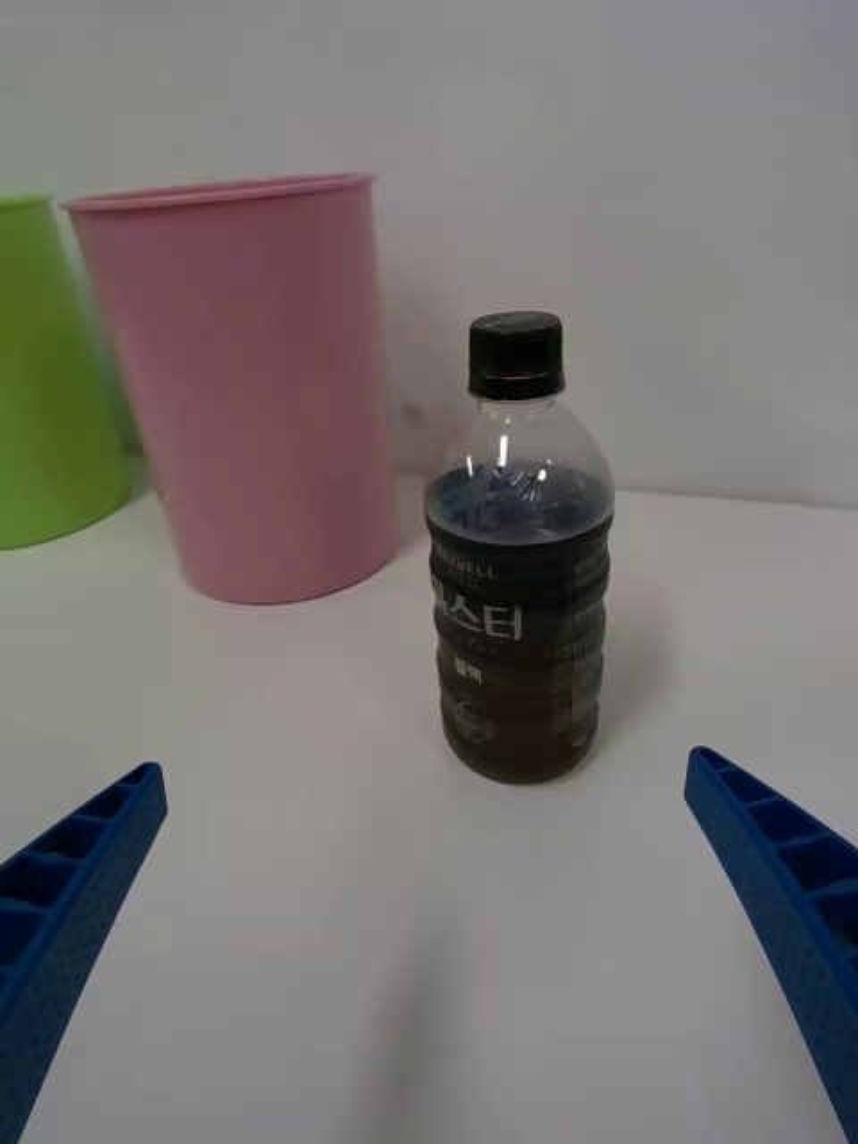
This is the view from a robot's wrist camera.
(1) What is the longest dimension of the bottle (cm)? A rough figure will do.
Solution: Judging from the image, the bottle is about 18 cm long.
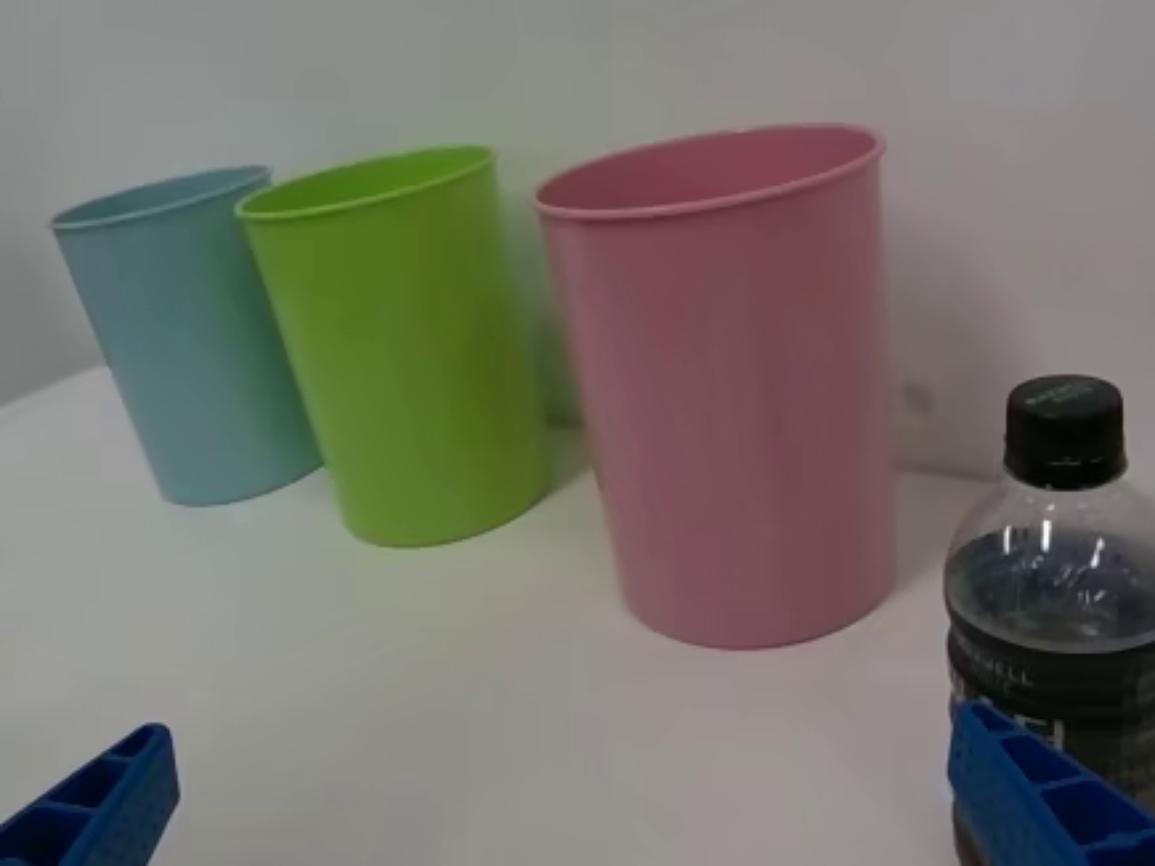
(2) What is the longest dimension of the pink bin (cm)? A rough figure will do.
Solution: Judging from the image, the pink bin is about 26 cm long.
